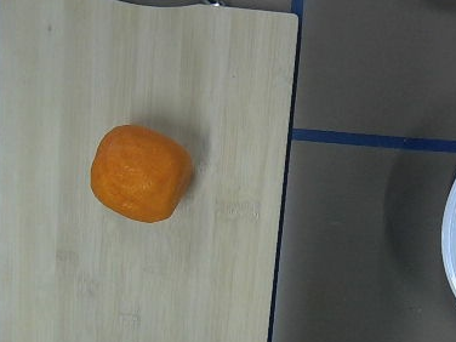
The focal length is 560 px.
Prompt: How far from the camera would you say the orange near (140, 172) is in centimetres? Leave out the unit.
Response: 41.1

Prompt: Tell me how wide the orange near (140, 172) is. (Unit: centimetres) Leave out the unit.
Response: 7.2

